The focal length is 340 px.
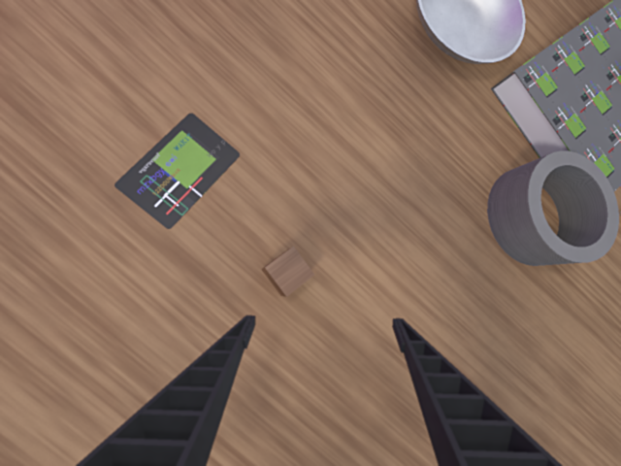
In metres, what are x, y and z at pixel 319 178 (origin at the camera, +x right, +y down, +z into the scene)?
(0.008, -0.049, 0.301)

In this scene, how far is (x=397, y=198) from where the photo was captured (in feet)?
1.041

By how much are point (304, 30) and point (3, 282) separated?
0.318 metres

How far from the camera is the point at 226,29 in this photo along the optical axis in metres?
0.301

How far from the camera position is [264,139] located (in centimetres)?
29.4

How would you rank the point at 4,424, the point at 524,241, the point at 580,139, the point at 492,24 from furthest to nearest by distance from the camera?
the point at 492,24, the point at 580,139, the point at 524,241, the point at 4,424

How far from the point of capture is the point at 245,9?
1.014 ft

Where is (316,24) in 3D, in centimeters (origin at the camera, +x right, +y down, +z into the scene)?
(0.6, -20.0, 32.5)

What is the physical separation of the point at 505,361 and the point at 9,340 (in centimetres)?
40.0

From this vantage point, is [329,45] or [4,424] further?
[329,45]

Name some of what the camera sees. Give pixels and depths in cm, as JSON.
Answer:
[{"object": "book", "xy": [572, 93], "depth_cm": 35.0}, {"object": "cube", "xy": [287, 272], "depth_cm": 25.4}, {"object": "bowl", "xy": [473, 27], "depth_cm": 36.7}, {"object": "card", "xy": [178, 171], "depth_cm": 27.2}]

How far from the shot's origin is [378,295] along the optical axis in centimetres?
29.8

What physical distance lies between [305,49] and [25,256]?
11.14 inches

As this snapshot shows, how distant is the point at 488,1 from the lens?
36.9 centimetres

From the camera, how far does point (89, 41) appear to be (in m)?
0.271

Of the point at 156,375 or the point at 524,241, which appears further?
the point at 524,241

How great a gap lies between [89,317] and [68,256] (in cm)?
4.7

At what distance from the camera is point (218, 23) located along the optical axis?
0.301 meters
